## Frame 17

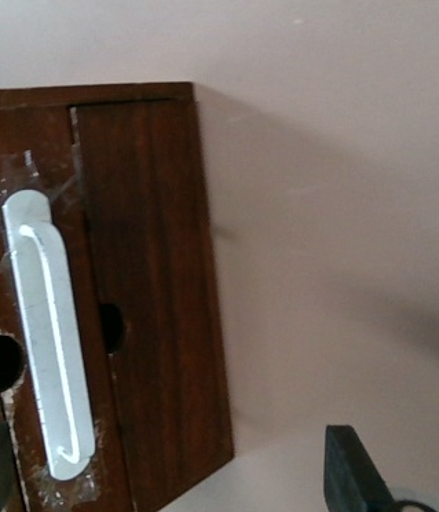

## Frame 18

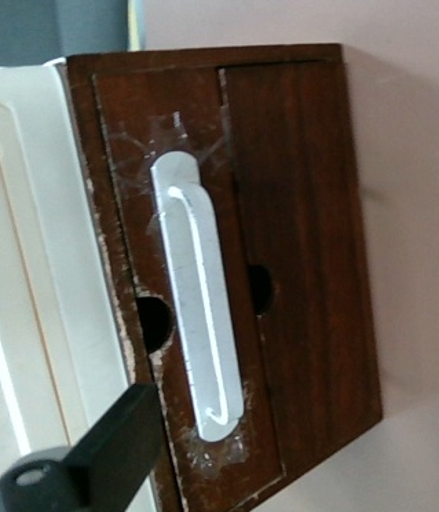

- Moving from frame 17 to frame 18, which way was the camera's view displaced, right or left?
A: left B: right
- A
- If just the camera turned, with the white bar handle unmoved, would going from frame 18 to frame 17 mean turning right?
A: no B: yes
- B
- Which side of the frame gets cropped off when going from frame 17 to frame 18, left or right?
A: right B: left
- A
